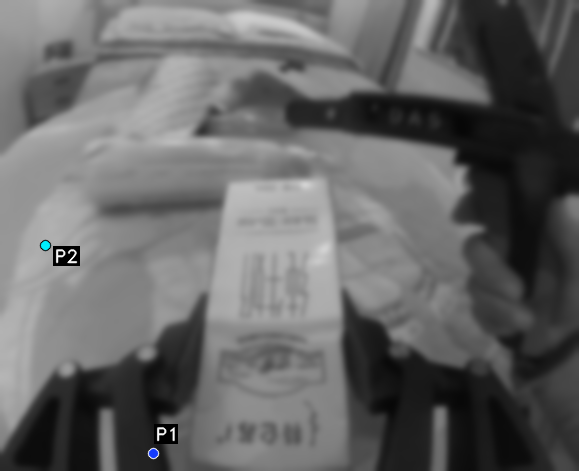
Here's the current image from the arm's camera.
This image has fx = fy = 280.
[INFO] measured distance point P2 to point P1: 175 millimeters
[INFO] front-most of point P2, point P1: point P1
